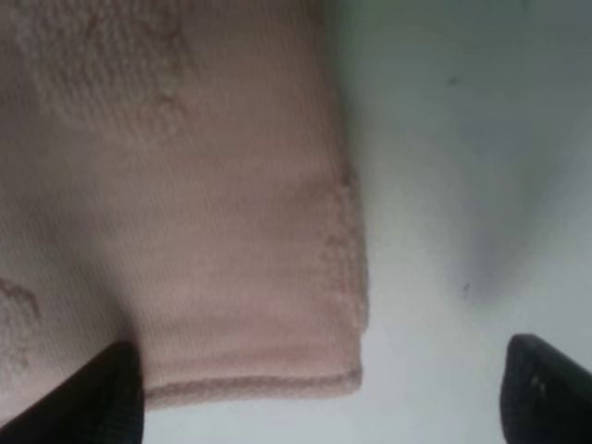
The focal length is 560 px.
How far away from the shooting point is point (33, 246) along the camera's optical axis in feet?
0.363

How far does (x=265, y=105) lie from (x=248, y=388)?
6.4 cm

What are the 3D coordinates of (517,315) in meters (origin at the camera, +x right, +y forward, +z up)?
(0.050, 0.127, -0.021)

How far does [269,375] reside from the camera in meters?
0.125

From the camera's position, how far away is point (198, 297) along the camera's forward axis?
0.117 meters

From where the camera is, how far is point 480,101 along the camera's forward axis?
102 mm

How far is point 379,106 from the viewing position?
10.2cm

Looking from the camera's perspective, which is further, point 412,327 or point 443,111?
point 412,327

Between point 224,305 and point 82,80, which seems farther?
point 224,305

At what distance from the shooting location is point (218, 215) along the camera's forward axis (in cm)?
10.9

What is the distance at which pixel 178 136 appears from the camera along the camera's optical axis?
0.330 feet

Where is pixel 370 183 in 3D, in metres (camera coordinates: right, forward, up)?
(0.015, 0.109, 0.007)

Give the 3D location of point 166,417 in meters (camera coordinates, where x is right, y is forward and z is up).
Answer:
(-0.031, 0.138, -0.048)

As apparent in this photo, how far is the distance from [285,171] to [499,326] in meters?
0.063

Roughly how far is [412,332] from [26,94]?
3.63 inches

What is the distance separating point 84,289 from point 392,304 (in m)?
0.065

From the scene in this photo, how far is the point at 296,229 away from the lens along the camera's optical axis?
0.362ft

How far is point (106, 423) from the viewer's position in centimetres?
9.5

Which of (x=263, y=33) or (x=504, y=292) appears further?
(x=504, y=292)

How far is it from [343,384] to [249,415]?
27 millimetres

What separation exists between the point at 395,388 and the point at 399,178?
56 millimetres
